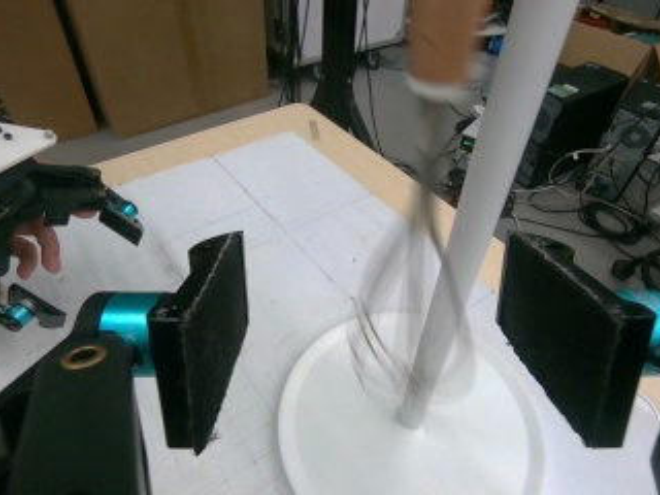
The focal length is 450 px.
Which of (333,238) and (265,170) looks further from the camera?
(265,170)

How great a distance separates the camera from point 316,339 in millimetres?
416

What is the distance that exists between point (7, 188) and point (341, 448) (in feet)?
0.996

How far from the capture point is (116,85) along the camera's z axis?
1.762 m

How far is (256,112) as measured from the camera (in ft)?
7.002

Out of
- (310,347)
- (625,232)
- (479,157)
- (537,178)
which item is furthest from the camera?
(537,178)

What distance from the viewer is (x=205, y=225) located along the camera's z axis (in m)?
0.526

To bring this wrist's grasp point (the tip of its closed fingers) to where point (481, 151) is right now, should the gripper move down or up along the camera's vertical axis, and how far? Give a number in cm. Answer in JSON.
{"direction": "up", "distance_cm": 4.4}

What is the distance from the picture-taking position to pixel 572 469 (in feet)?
1.107

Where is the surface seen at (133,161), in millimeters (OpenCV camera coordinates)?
(-287, -125, 650)

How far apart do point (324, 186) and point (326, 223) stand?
7.5 cm

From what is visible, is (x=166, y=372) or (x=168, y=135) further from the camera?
(x=168, y=135)

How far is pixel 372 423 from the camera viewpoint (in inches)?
13.71

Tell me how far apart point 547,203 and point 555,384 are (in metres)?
1.786

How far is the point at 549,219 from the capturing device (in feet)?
5.288

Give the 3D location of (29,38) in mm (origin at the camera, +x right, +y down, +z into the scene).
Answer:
(-1078, -752, 1590)

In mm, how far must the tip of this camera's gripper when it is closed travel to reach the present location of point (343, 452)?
263

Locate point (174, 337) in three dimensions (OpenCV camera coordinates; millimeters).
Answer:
(-24, 14, 68)

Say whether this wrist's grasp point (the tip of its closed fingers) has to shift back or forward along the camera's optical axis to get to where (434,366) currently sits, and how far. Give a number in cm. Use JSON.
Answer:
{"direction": "forward", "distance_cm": 17.3}

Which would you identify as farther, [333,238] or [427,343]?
[333,238]

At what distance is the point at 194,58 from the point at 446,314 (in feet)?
6.459

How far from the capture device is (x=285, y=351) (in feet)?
1.330

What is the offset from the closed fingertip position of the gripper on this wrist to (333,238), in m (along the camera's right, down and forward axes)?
(-0.005, -0.017, 0.404)

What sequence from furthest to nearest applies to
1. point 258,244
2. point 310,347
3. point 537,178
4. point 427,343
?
point 537,178
point 258,244
point 310,347
point 427,343

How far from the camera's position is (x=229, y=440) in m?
0.346

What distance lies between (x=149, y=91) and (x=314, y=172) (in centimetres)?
155.1

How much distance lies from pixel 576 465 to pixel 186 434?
36.5 centimetres
